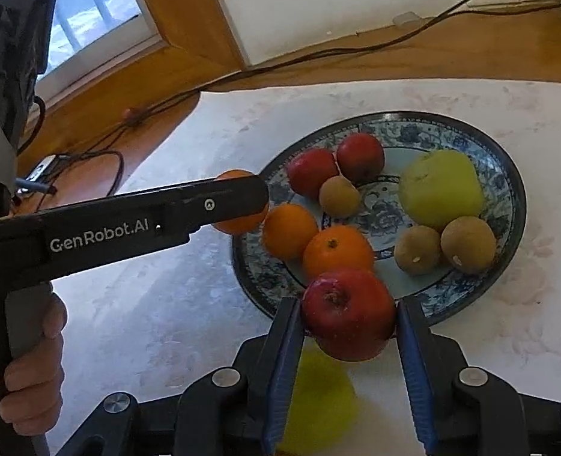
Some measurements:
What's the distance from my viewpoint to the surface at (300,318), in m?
That's 0.114 m.

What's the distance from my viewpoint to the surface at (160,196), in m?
That's 0.115 m.

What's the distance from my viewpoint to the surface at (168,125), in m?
That's 0.468 m.

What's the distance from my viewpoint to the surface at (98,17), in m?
That's 0.670 m.

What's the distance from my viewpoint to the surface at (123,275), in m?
That's 0.281 m.

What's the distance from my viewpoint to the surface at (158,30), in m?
That's 0.469 m.

